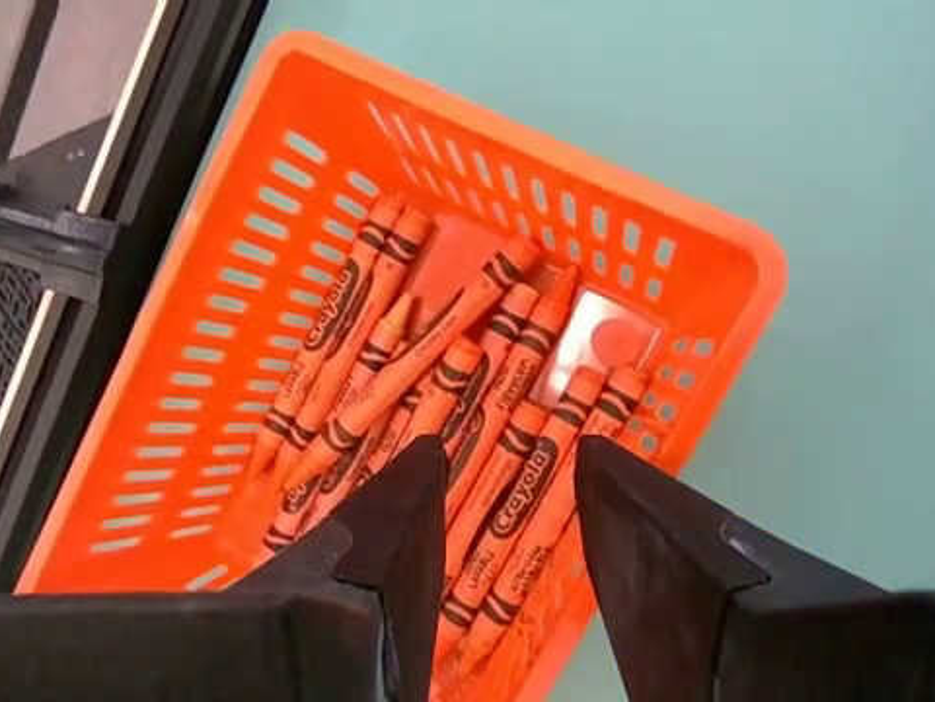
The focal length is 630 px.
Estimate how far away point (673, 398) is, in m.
0.121
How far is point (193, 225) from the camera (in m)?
0.134
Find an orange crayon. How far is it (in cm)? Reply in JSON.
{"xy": [626, 383], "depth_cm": 14.6}
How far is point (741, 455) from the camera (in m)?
0.150
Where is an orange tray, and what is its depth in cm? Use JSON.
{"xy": [343, 133], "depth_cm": 14.6}
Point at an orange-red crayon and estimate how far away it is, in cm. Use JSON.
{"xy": [343, 429], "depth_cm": 16.2}
